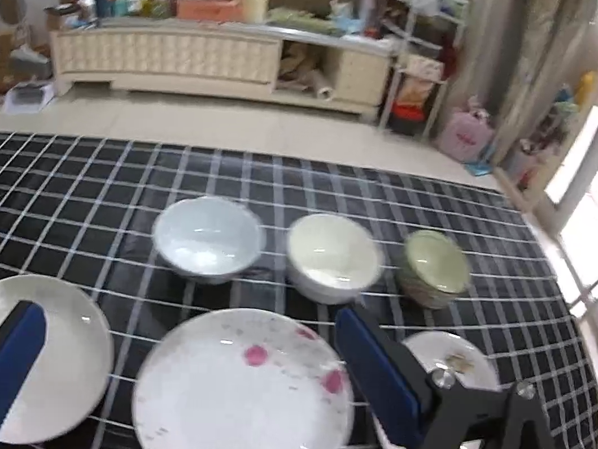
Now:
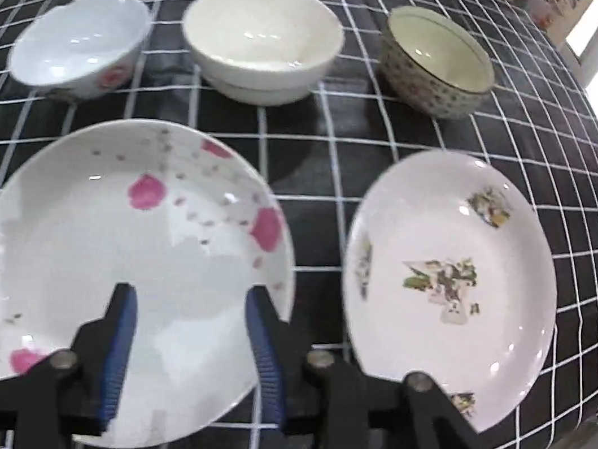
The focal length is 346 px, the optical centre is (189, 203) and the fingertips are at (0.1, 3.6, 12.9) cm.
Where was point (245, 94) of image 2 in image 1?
[316, 296]
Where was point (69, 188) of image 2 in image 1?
[205, 347]
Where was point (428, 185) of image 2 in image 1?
[423, 353]
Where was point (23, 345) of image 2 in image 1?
out of view
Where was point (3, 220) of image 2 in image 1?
[159, 364]
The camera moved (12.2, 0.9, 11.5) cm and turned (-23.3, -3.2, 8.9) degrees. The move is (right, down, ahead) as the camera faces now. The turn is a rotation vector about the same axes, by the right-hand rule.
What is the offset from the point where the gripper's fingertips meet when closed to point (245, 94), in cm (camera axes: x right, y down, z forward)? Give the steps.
Same point in image 1: (316, 296)
Lens distortion: too large to triangulate
Depth by eye ≈ 21.8 cm
Right of the camera ≈ 3.7 cm
Down from the camera ≈ -7.2 cm
Offset = (right, down, depth) − fingertips = (3.7, -7.2, 21.8) − (0.1, 3.6, 12.9) = (3.6, -10.8, 8.9) cm
Between the fingers? no
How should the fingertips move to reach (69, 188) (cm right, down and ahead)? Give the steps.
Same point in image 1: (205, 347)
Lens distortion: small
Corrected for the turn = (205, 347) rotated by (23.3, 3.2, -8.9) degrees = (233, 194)
Shift in x = 233 − 69 = 164 px
Pixels from centre = 233 − 189 = 44 px
Depth = (focal length × move right − pixels from centre × move ahead) ÷ shift = (346 × 12.2 − 44 × 11.5) ÷ 164 = (4221.2 − 506) ÷ 164 = 3715.2 ÷ 164 = 22.7 cm
Right of the camera ≈ -8.2 cm
Down from the camera ≈ -1.1 cm
Offset = (right, down, depth) − fingertips = (-8.2, -1.1, 22.7) − (0.1, 3.6, 12.9) = (-8.3, -4.7, 9.8) cm
Between the fingers? no
